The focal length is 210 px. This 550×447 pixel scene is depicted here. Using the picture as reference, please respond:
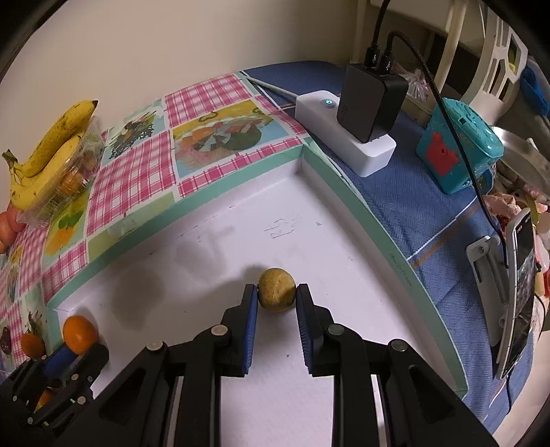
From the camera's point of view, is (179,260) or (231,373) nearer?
(231,373)

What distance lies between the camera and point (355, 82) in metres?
0.126

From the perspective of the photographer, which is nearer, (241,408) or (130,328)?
(241,408)

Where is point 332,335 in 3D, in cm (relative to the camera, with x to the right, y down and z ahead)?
(2.2, 3.8, 7.3)

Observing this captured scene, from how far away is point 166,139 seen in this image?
8.80 inches

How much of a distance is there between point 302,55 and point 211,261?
1.415ft

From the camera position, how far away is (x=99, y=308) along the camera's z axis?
0.135m

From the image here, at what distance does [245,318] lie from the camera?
0.084 meters

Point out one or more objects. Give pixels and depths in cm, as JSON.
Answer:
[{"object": "small yellow-brown fruit", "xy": [277, 291], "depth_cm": 11.6}]

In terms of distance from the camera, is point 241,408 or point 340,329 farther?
point 241,408

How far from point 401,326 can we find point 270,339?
95 mm

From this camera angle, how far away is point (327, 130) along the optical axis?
0.188m

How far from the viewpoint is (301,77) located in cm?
28.0

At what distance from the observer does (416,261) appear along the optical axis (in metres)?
0.144

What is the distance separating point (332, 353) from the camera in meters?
0.067

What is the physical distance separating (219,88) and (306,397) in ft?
1.272

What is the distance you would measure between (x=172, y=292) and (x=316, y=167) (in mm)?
145

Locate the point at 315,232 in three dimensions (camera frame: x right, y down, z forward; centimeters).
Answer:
(3.1, -0.2, 15.5)
